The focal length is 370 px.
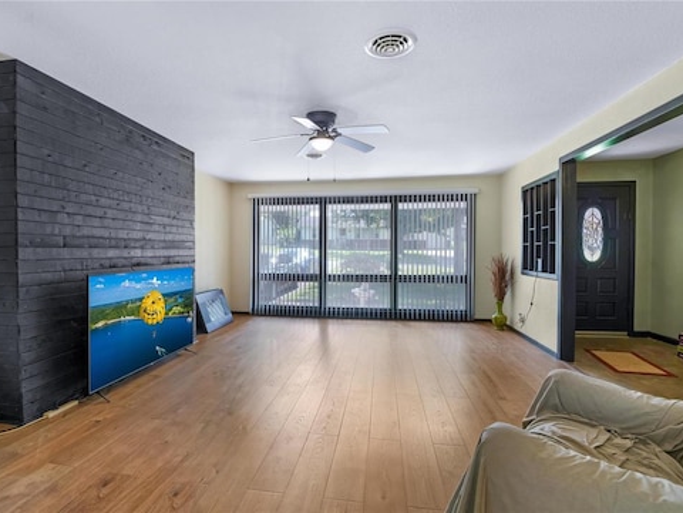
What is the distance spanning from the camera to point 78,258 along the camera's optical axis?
2943 mm

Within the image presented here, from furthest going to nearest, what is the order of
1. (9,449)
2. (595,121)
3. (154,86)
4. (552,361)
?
(552,361)
(595,121)
(154,86)
(9,449)

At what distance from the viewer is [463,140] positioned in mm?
4332

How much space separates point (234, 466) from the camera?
209cm

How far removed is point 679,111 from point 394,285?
439 cm

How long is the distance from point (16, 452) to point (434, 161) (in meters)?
5.24

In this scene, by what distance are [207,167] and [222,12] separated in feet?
12.6

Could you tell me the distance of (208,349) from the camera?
4.51m

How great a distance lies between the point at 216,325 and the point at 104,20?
446cm

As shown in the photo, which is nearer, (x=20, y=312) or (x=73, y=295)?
(x=20, y=312)

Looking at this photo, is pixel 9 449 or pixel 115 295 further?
pixel 115 295

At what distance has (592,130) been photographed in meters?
3.65

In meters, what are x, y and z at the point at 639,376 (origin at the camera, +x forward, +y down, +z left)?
(3.85, 1.19, -2.93)

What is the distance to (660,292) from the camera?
215 inches

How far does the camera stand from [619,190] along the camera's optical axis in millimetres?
5581

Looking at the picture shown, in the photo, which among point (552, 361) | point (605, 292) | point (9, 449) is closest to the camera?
point (9, 449)

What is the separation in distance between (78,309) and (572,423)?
3444mm

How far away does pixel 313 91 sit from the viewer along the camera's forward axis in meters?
2.91

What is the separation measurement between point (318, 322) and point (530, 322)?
3.15m

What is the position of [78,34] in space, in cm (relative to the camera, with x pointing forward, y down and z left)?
(213, -132, 157)

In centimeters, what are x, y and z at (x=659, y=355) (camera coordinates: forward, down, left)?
(468, 119, -379)

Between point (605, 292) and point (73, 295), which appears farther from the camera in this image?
point (605, 292)

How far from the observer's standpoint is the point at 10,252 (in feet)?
7.98
